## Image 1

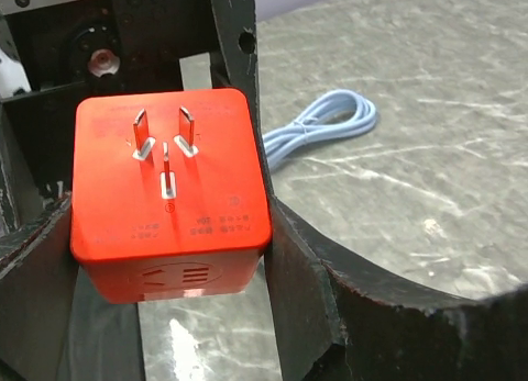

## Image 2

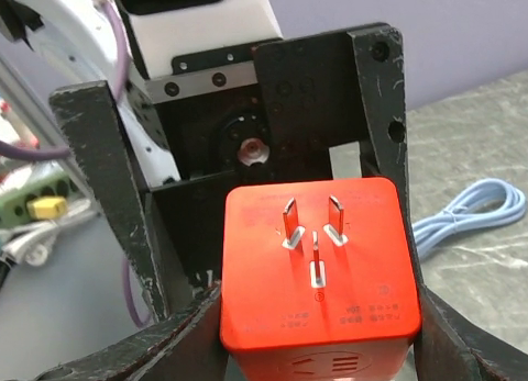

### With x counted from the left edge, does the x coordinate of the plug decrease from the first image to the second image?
no

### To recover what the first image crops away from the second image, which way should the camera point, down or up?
up

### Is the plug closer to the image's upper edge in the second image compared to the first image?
no

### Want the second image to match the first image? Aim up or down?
down

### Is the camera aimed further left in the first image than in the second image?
no

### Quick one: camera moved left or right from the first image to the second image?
left

